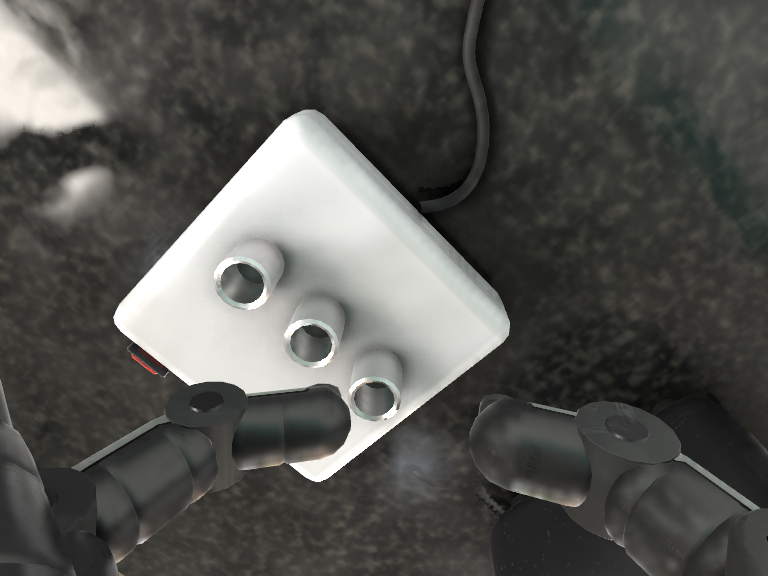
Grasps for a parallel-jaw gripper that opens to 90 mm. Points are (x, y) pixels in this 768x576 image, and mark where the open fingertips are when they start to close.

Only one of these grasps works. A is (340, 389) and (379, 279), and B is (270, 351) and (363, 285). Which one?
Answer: B

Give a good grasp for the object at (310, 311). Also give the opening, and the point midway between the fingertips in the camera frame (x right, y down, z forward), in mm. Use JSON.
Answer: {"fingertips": [[299, 377], [335, 263]], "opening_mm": 64, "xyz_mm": [-32, 17, 255]}

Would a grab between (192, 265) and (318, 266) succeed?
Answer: Yes

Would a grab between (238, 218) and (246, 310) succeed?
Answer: Yes

